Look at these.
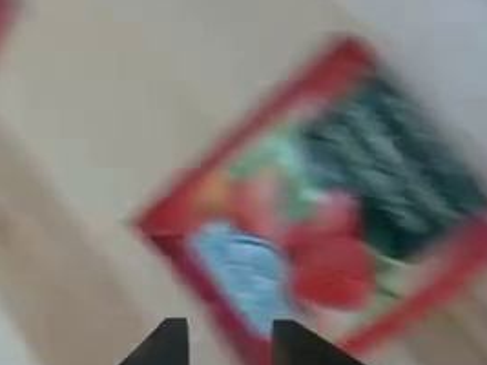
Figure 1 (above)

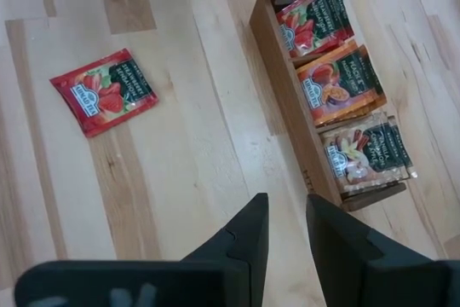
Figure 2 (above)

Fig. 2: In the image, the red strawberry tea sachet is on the left.
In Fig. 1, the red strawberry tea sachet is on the right.
